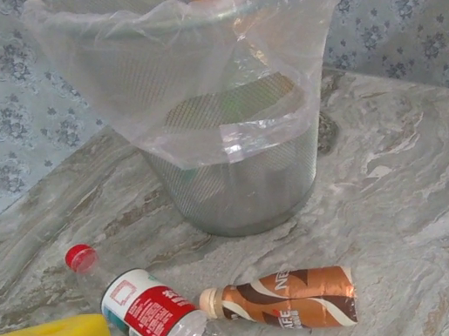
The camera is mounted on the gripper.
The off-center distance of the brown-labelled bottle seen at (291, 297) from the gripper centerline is 0.5 in to the right.
